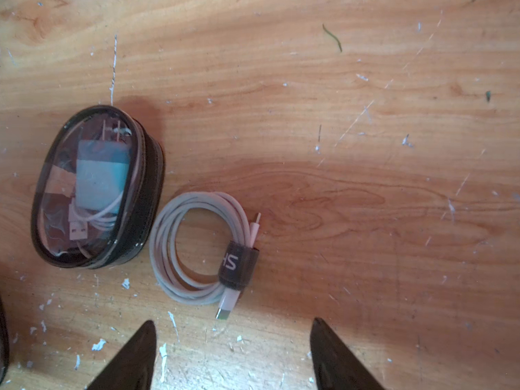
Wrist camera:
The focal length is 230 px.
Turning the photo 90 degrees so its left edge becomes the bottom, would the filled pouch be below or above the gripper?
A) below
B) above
A
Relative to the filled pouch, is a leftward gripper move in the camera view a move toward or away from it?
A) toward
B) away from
A
